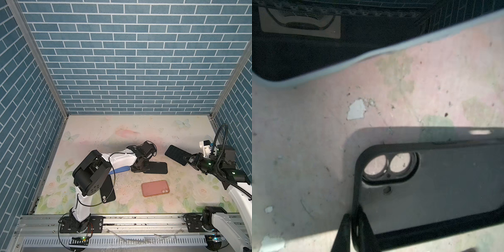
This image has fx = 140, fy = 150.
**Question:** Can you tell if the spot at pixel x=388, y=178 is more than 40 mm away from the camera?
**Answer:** yes

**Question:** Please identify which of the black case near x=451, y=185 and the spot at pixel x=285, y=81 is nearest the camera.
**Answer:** The spot at pixel x=285, y=81, by the look of it.

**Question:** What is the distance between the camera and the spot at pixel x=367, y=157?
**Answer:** The camera is 83 mm from the spot at pixel x=367, y=157.

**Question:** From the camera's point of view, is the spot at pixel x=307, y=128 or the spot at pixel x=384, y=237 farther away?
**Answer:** I think the spot at pixel x=384, y=237.

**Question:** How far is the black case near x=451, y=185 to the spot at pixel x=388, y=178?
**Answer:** Around 57 mm, point to point.

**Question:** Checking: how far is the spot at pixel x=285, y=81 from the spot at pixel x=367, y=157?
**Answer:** Around 56 mm, point to point.

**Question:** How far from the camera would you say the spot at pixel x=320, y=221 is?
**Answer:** I'd estimate 83 mm.

